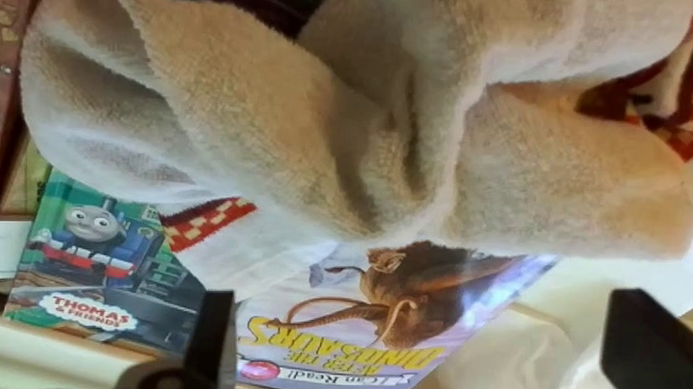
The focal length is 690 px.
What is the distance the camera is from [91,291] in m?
0.38

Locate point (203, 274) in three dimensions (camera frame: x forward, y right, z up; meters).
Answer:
(0.329, -0.069, -0.039)

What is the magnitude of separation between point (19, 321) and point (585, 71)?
0.35m

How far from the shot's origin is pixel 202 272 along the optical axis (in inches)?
12.95

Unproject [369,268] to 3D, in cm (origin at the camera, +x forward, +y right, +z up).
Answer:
(36.0, 1.1, -3.9)

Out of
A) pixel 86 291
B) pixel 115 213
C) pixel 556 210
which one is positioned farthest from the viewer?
pixel 86 291

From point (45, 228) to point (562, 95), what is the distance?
0.26m

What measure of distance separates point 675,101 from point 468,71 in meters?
0.12

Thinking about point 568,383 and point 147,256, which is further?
point 568,383

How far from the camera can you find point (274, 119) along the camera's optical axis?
20.6cm

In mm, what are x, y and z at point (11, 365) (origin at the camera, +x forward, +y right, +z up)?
(420, -213, -109)

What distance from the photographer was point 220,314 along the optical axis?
137mm

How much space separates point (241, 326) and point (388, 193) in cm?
21.4

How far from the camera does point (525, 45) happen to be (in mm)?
202

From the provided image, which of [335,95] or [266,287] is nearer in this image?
[335,95]

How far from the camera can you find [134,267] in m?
0.37

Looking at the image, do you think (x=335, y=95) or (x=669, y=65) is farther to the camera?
(x=669, y=65)

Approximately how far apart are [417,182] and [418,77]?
0.03 meters

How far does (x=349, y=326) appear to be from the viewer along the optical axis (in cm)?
40.2

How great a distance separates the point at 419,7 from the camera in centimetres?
20.5

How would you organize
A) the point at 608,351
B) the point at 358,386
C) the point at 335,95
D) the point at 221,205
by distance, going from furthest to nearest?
1. the point at 358,386
2. the point at 221,205
3. the point at 335,95
4. the point at 608,351

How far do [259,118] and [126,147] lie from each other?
0.06 m

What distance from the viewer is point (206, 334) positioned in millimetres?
129
